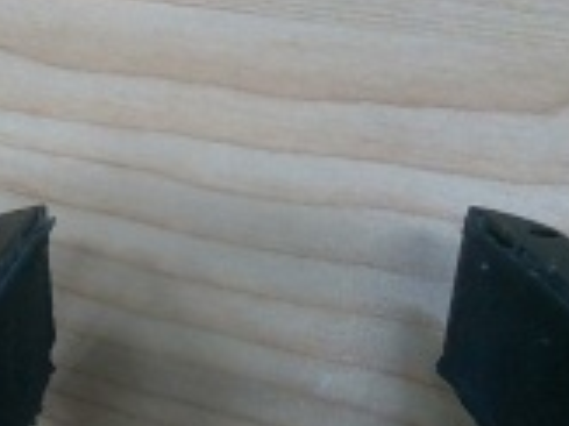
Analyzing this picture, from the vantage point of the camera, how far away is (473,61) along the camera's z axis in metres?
0.141

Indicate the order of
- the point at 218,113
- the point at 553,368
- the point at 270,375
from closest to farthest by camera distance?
the point at 553,368
the point at 270,375
the point at 218,113

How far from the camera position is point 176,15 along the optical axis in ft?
0.476

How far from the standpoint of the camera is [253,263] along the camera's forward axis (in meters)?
0.117

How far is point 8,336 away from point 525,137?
9.3 cm

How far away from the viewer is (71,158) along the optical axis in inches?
4.97

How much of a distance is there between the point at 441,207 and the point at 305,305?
2.8cm

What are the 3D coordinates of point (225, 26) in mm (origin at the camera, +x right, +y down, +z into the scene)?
(-12, -35, 144)

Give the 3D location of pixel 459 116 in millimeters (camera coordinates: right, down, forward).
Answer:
(29, -16, 134)

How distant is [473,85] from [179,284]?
2.48 inches

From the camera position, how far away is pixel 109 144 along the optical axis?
128mm

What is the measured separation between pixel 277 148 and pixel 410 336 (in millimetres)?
38

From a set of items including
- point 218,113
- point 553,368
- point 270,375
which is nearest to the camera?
point 553,368

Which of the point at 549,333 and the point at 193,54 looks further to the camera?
the point at 193,54

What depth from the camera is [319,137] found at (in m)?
0.131

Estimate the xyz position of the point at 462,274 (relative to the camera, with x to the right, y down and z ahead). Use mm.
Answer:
(20, 7, 93)

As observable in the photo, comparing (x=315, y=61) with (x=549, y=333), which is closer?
(x=549, y=333)

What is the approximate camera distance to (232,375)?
108 mm

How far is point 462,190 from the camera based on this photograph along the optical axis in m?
0.127

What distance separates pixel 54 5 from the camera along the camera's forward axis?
0.146 m

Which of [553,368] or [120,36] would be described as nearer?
[553,368]

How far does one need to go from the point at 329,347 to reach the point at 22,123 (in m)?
0.066
